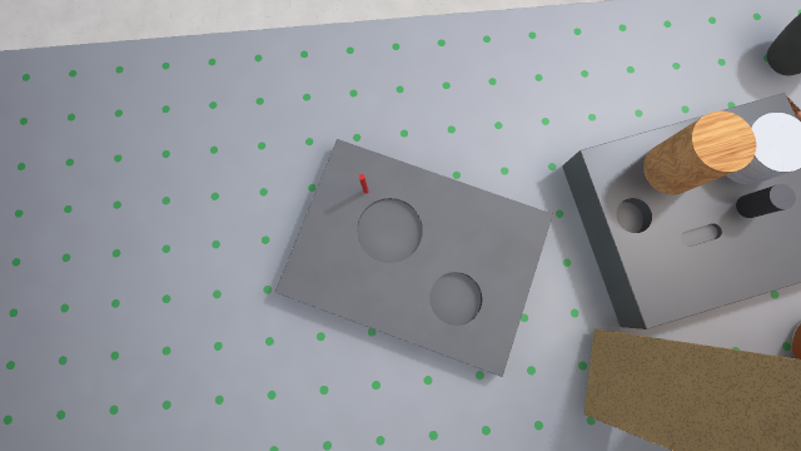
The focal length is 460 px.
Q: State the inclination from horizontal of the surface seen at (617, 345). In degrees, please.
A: ~71°
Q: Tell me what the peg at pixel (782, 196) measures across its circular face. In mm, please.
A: ~18 mm
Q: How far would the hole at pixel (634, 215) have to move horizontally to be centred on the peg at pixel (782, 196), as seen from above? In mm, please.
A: ~89 mm
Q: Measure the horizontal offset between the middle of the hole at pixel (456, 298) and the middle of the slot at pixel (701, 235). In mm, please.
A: ~193 mm
